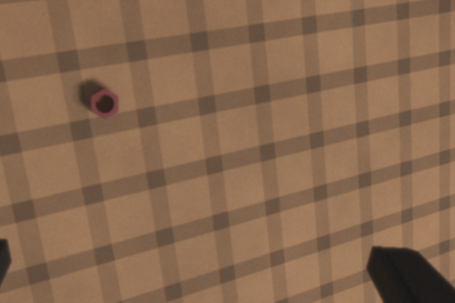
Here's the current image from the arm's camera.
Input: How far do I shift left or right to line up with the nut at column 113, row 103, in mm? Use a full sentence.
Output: The lateral shift required before the jaws line up with the nut at column 113, row 103 is 26 mm to the left.
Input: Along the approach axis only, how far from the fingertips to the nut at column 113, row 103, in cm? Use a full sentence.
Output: Along the gripper's pointing direction, the nut at column 113, row 103 lies ahead of the fingertips by 8.4 cm.
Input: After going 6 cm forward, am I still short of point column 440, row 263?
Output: Yes.
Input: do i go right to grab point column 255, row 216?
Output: Yes.
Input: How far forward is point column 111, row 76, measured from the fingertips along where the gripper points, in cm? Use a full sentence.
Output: The axial distance from the jaws to point column 111, row 76 is 9.1 cm.
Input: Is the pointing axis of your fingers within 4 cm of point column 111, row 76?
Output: Yes.
